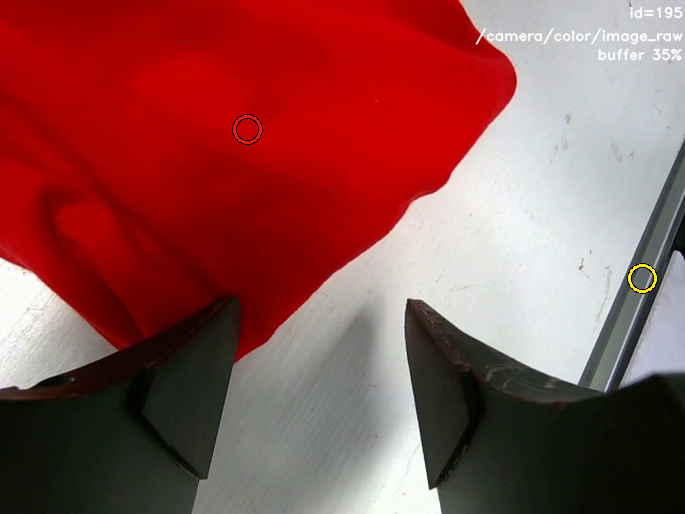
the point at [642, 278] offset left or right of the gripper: 214 millimetres to the right
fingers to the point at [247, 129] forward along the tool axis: 42 millimetres
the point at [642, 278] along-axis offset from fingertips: 89 millimetres
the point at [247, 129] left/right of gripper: left
